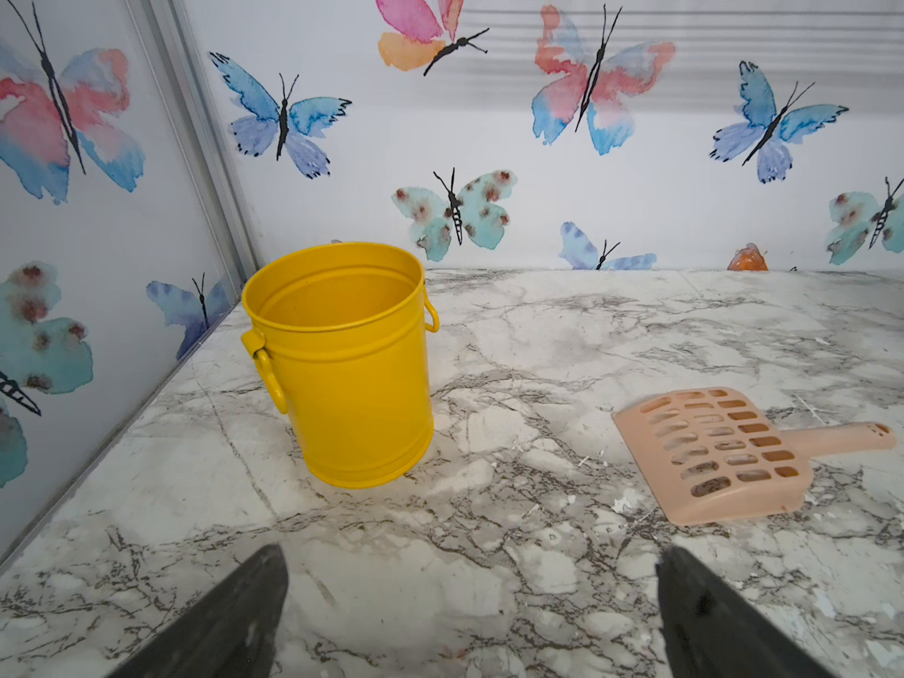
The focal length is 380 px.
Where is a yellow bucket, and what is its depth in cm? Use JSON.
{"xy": [334, 342], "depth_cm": 17.8}
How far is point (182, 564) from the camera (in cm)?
20.6
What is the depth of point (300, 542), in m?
0.215
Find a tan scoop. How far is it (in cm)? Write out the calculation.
Position in the image: (725, 467)
Endpoints: (751, 403), (766, 514)
Size in the image = √((766 − 751)² + (514 − 403)²) = 112 px
Physical size ≈ 7.1 cm
Distance from the camera = focal length × physical size / size in the image = 380 × 7.1 / 112 = 24.1 cm
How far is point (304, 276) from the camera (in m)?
0.236
